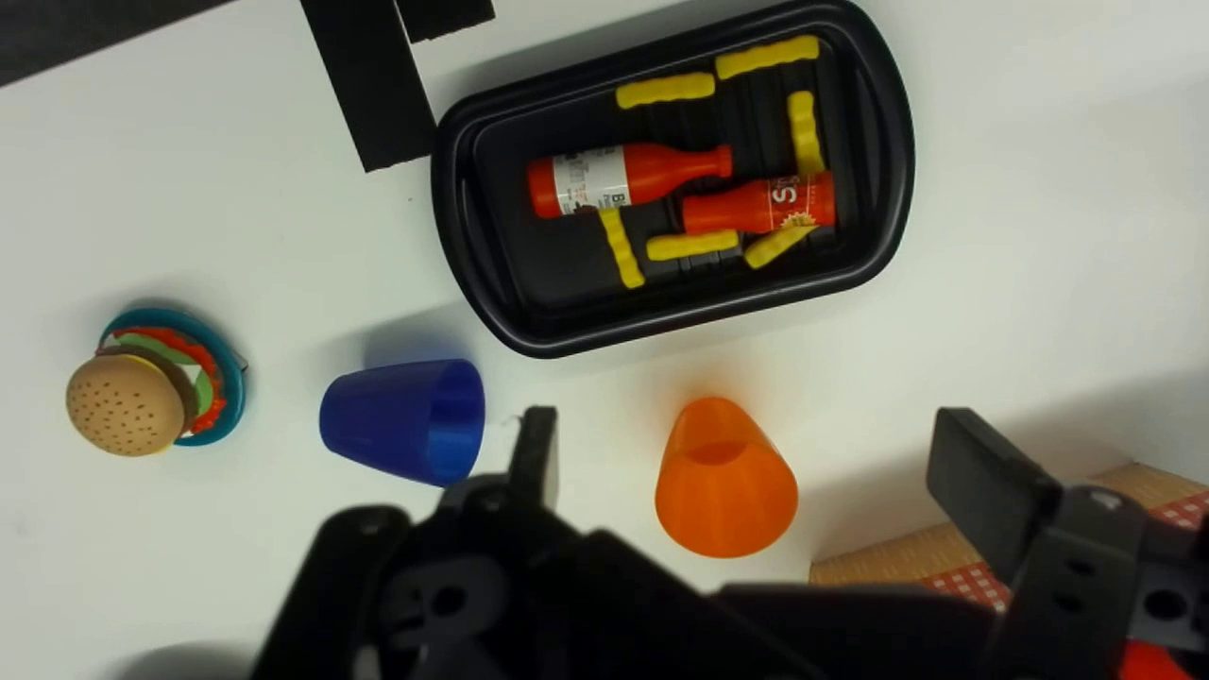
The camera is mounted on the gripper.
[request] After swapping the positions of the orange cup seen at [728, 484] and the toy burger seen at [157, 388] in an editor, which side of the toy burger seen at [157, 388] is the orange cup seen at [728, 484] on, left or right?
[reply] Left
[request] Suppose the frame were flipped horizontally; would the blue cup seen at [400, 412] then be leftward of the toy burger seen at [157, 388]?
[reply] Yes
